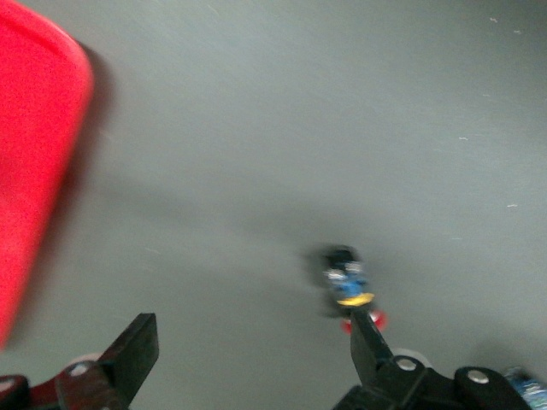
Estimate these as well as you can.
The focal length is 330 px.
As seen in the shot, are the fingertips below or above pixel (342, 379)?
above
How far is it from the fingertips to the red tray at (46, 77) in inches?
11.0
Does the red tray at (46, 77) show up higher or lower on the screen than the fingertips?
higher
